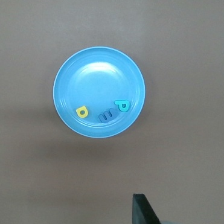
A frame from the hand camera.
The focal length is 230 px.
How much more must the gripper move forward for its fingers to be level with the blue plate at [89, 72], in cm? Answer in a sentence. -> Along the tool axis, the blue plate at [89, 72] sits beyond the tool tip by 36.1 cm.
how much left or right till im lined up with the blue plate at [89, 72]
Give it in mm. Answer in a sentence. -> Measured left/right from the fingertips, the blue plate at [89, 72] sits 33 mm right.
